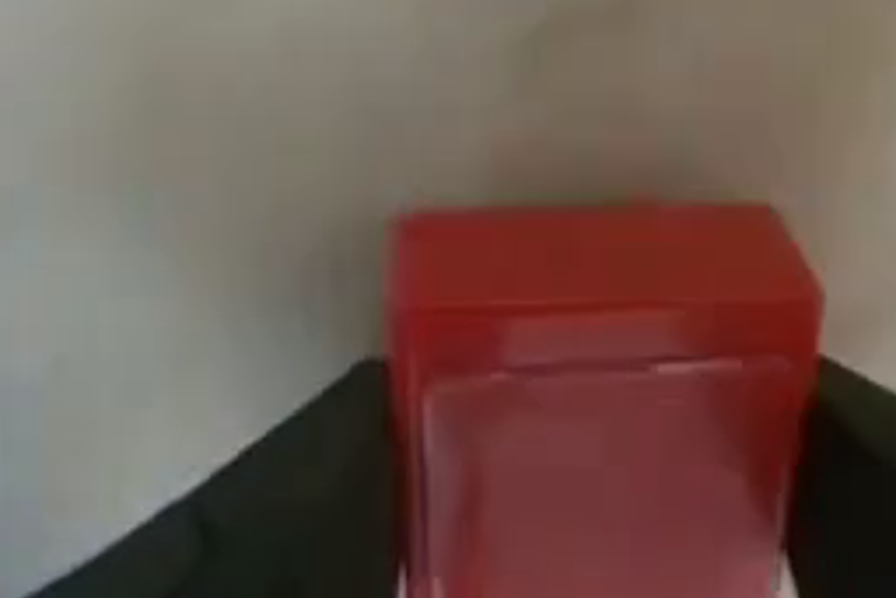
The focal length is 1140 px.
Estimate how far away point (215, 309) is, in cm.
10.5
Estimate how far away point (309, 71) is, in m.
0.096
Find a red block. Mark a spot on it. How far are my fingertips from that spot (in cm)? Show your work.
Where the fingertips would meet: at (602, 408), depth: about 11.0 cm
Red block: at (603, 326), depth: about 8.8 cm
Forward = object depth - fingertip depth = 8.8 - 11.0 = -2.2 cm
Right of the fingertips: about -0.2 cm
Down from the fingertips: about -1.0 cm
Straight-line distance = sqrt(forward^2 + right^2 + down^2) = sqrt((-2.2)^2 + (-0.2)^2 + (-1.0)^2) = 2.4 cm
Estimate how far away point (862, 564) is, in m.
0.084
